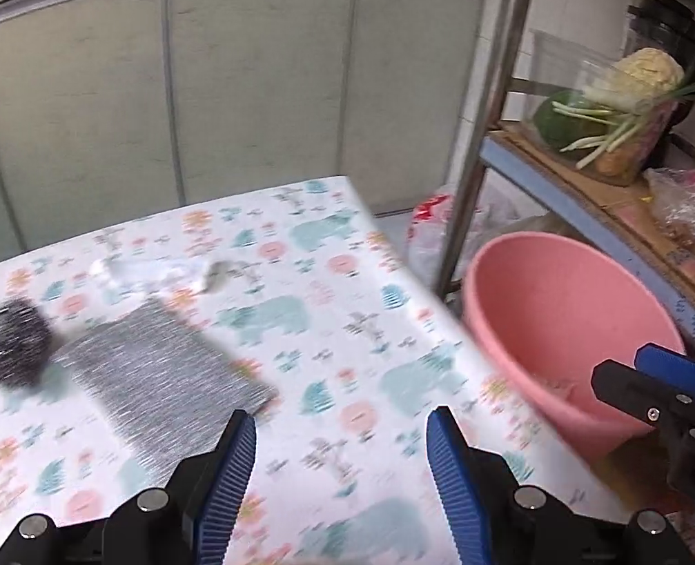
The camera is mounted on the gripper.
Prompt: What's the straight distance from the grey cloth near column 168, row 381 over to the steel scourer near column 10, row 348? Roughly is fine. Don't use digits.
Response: twelve centimetres

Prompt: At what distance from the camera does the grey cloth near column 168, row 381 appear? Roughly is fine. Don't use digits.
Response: twenty-four centimetres

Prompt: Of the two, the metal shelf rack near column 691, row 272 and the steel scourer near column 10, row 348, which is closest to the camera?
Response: the steel scourer

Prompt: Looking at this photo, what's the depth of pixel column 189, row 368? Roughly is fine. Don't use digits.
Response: twenty-five centimetres

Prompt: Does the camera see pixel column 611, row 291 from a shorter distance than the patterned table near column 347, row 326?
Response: no

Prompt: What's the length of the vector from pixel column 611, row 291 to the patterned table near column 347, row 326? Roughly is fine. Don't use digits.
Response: twenty-nine centimetres

